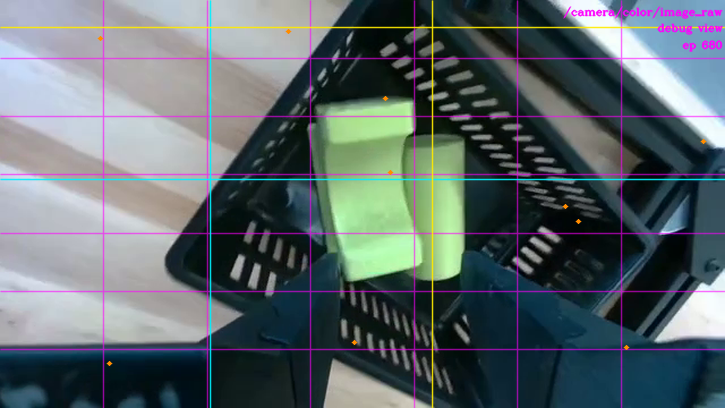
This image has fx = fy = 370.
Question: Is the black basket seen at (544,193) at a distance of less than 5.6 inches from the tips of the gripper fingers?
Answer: yes

